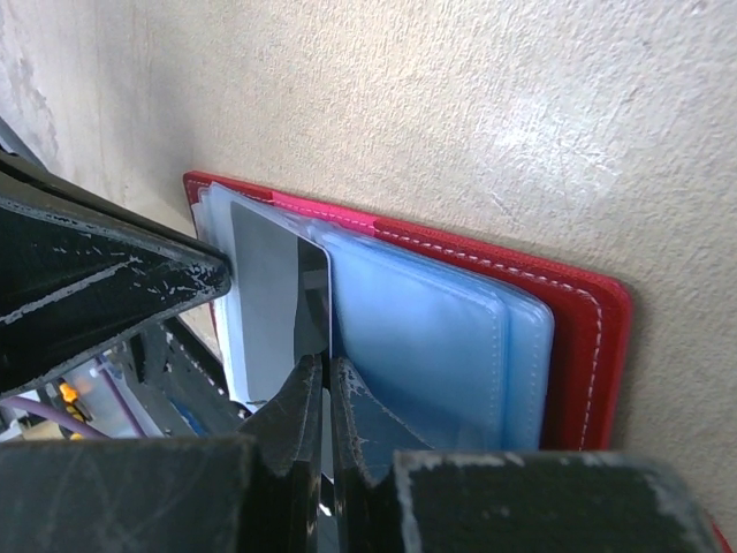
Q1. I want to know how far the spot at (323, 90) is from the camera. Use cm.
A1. approximately 12.1 centimeters

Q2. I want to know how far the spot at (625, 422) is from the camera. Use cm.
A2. approximately 9.7 centimeters

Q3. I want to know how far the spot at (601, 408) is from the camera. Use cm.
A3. approximately 9.5 centimeters

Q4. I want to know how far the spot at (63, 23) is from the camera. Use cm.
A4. approximately 22.1 centimeters

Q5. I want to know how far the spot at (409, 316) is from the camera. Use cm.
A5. approximately 11.5 centimeters

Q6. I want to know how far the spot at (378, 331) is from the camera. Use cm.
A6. approximately 12.6 centimeters

